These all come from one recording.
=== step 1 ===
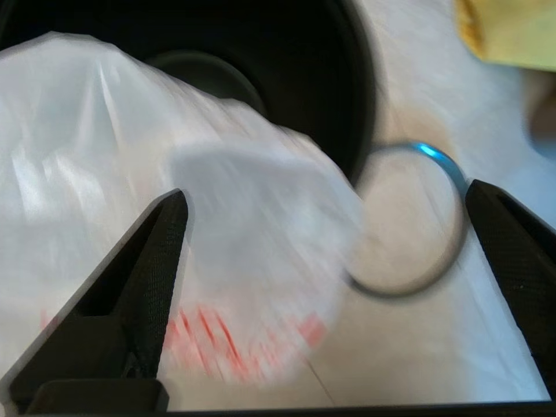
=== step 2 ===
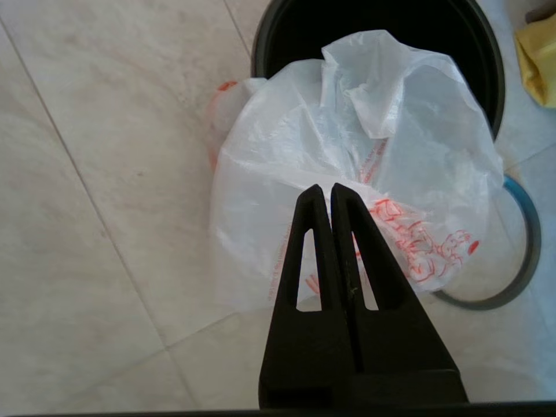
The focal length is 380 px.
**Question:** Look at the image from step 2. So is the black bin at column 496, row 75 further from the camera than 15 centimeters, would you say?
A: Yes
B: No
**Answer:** A

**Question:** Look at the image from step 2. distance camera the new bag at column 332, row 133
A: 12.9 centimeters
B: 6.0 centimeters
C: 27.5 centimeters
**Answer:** C

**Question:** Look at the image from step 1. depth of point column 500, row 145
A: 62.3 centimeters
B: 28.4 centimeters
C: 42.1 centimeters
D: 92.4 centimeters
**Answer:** A

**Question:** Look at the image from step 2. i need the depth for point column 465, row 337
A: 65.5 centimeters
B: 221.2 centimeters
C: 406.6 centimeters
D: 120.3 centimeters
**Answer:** A

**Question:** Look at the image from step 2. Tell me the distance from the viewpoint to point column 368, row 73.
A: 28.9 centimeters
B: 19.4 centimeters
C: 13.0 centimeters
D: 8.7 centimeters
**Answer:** A

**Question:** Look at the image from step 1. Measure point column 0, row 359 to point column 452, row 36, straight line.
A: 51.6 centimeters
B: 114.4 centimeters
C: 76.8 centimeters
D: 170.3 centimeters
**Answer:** C

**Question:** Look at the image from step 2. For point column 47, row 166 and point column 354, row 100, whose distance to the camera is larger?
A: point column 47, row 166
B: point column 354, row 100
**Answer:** A

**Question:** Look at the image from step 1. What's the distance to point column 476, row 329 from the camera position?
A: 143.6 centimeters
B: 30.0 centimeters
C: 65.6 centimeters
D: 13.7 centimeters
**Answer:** C

